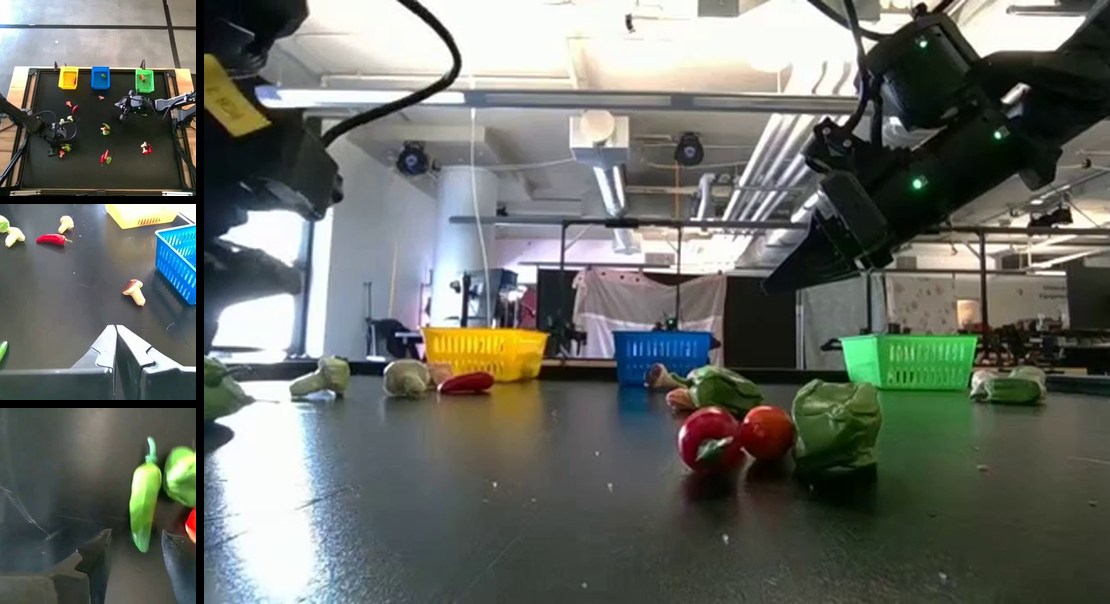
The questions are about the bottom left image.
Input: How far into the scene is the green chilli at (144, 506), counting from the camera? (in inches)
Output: 3.8in
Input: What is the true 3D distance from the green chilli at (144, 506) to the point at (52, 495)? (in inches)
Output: 2.1in
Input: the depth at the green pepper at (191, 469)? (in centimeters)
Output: 8.3cm
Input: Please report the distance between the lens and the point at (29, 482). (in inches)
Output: 4.2in
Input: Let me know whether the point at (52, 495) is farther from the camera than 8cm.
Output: yep
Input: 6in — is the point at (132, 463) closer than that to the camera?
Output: yep
